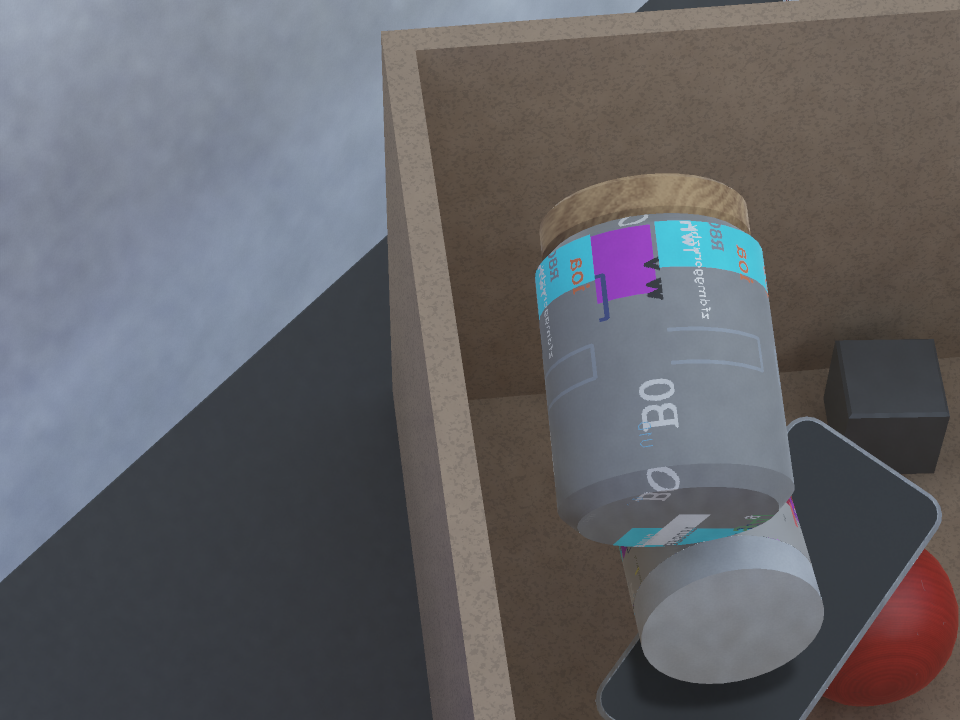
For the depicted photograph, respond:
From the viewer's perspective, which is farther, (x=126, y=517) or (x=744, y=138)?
(x=126, y=517)

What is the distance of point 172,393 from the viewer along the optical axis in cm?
115.9

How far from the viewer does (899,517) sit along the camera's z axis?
2.846ft

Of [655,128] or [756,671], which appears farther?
[655,128]

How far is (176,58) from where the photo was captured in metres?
1.012

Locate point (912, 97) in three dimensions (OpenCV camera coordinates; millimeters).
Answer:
(175, -106, 901)

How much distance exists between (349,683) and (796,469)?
20.7 centimetres

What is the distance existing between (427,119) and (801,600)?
24.0cm

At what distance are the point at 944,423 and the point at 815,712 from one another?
142mm

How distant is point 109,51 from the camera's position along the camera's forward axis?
969 millimetres

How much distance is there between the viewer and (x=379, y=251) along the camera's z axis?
1.080 meters

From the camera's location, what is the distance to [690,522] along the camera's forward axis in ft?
2.484

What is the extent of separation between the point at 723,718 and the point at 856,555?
0.082 metres

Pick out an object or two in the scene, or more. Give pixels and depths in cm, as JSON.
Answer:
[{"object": "cube", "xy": [889, 400], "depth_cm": 96.4}]

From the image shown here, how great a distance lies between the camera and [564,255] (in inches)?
29.82

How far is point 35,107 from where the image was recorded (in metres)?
0.946

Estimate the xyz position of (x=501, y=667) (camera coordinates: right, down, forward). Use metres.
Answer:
(0.007, 0.093, 0.675)

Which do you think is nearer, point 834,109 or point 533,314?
point 834,109
